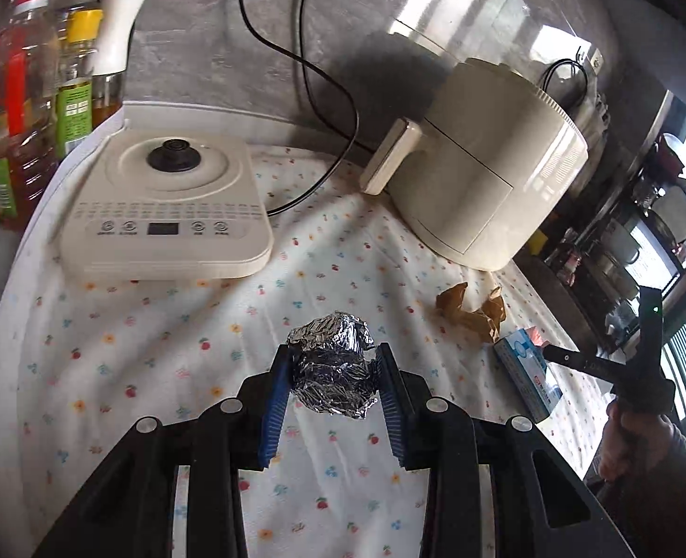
| the spot at pixel <142, 257> range from camera (centimeters) | 15.6 |
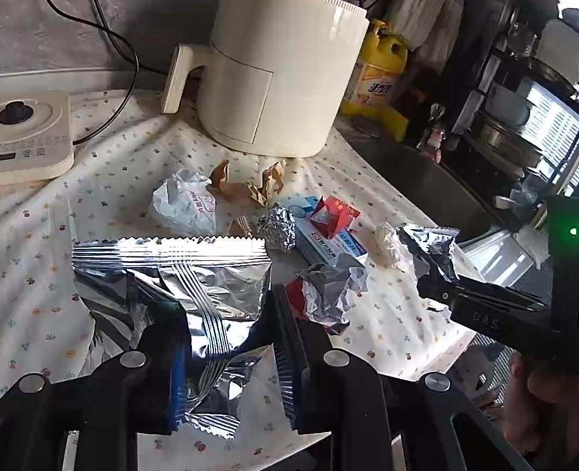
| the spot at pixel <461, 299> range from camera (centimeters) | 21.2 |
